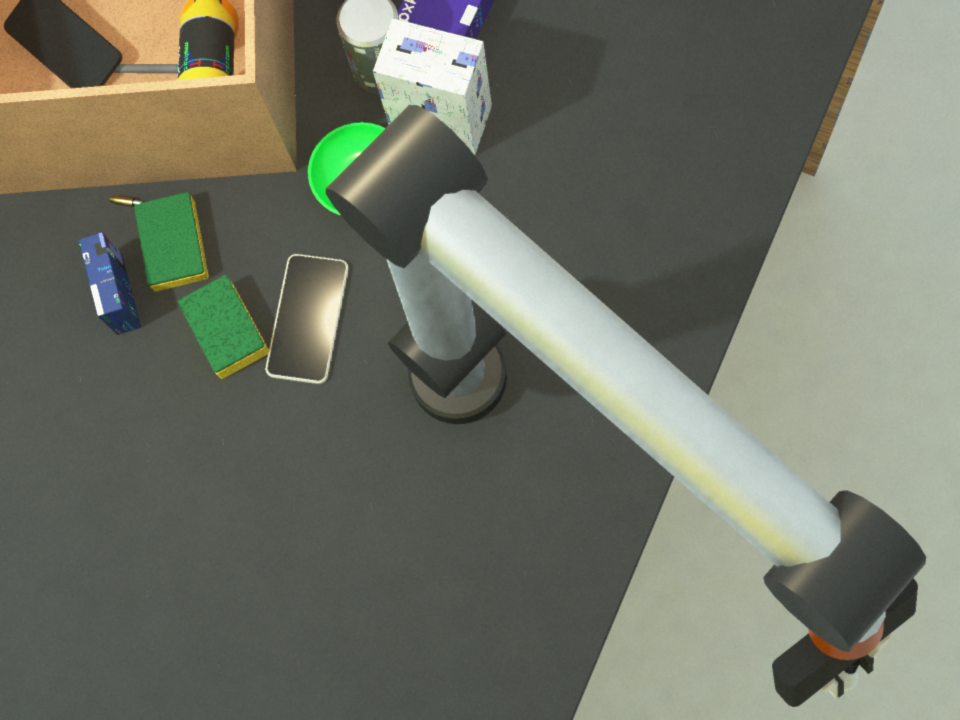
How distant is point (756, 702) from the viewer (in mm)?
2214

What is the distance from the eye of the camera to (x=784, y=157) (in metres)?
1.607

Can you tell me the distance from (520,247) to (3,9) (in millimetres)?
977

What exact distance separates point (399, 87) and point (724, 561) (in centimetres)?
107.2

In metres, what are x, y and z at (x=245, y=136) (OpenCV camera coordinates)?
(-0.249, -0.237, 1.547)

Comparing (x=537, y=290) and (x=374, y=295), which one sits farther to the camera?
(x=374, y=295)

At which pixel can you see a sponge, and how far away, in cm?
(223, 327), 156.2 cm

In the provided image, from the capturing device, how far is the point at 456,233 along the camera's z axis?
100.6 centimetres

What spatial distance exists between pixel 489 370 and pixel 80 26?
0.628 metres

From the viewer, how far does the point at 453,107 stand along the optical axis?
1.523m

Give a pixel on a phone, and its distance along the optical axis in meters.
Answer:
[307,319], 1.584 meters

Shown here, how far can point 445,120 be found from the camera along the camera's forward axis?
1.562m

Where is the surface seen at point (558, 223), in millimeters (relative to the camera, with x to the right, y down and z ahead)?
(86, -150, 1604)

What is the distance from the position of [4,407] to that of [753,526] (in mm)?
909

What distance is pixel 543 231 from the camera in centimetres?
160.2

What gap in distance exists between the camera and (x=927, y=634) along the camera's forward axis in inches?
87.60

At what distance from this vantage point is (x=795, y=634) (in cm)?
223.8

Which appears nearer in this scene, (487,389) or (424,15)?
(487,389)

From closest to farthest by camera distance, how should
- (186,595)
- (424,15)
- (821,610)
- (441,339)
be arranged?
(821,610)
(441,339)
(186,595)
(424,15)
